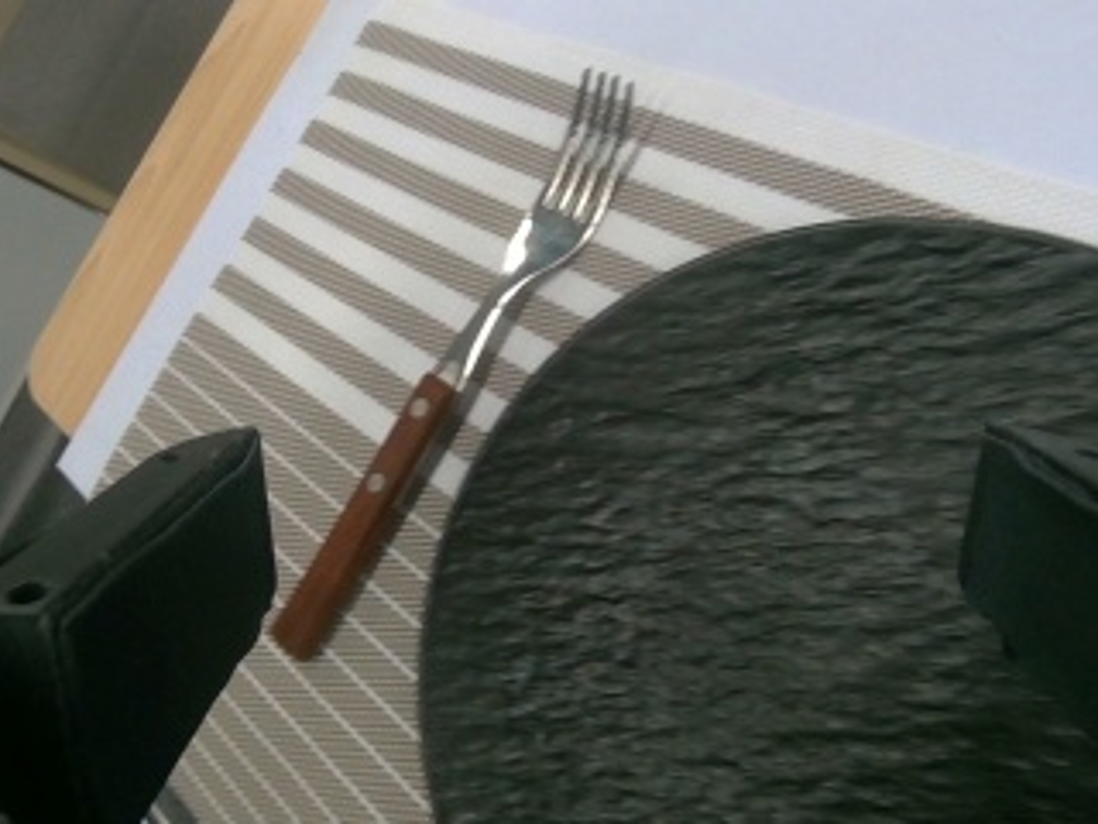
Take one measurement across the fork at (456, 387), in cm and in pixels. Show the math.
Physical size ~ 20.9 cm
Edge pixels: (304, 657), (628, 83)
Apparent size = sqrt((628 - 304)**2 + (657 - 83)**2) = 659 px
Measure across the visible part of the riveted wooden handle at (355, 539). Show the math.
Physical size ~ 9.6 cm
Edge pixels: (290, 649), (448, 384)
Apparent size = sqrt((448 - 290)**2 + (649 - 384)**2) = 309 px
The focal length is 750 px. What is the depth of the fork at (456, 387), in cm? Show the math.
Distance = focal length * physical size / apparent size = 750 * 20.9 / 659 = 23.8 cm
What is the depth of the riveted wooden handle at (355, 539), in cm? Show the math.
Distance = focal length * physical size / apparent size = 750 * 9.6 / 309 = 23.3 cm
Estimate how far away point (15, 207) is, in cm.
112.1
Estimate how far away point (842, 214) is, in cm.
20.1
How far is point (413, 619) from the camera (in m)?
0.224
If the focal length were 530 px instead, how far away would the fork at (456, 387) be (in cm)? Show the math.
Distance = focal length * physical size / apparent size = 530 * 20.9 / 659 = 16.8 cm
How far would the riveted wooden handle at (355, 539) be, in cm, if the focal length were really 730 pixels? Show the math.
Distance = focal length * physical size / apparent size = 730 * 9.6 / 309 = 22.7 cm
